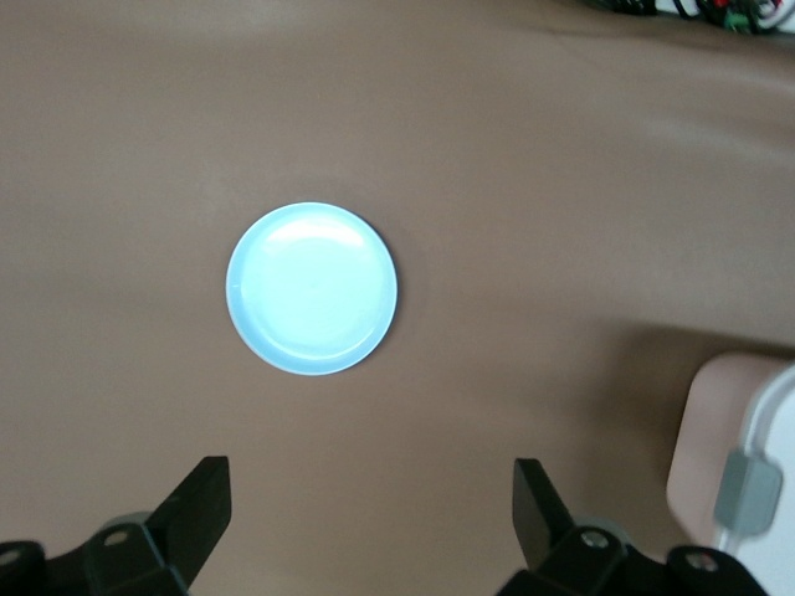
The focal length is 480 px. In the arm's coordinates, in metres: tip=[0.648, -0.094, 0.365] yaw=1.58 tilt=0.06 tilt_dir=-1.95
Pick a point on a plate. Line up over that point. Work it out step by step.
Plate: pixel (311, 276)
Spot straight below the gripper: (413, 338)
Offset right in the image ≈ -0.109 m
Offset up in the image ≈ 0.071 m
Image right, in the arm's axes = (cos(yaw), sin(yaw)) = (cos(1.58), sin(1.58)) = (-0.009, 1.000)
Image up, in the arm's axes = (-sin(yaw), cos(yaw)) = (-1.000, -0.009)
Move = offset right × image right + offset up × image up = -0.109 × (-0.009, 1.000) + 0.071 × (-1.000, -0.009) = (-0.070, -0.110) m
Target = tip + move = (0.648, -0.094) + (-0.070, -0.110) = (0.578, -0.204) m
Distance to move = √((-0.070)² + (-0.110)²) = 0.130 m
Lined up before moving (within 0.02 m)? 0.130 ≥ 0.02, so no
